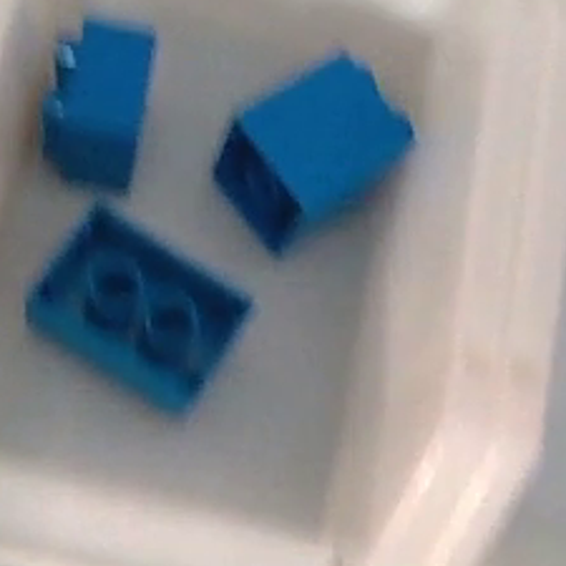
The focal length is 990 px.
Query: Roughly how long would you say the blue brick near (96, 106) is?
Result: 4.0 centimeters
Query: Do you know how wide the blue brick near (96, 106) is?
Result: 2.4 centimeters
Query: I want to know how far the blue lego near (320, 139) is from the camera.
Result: 25.2 centimeters
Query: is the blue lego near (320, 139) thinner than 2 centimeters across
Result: nope
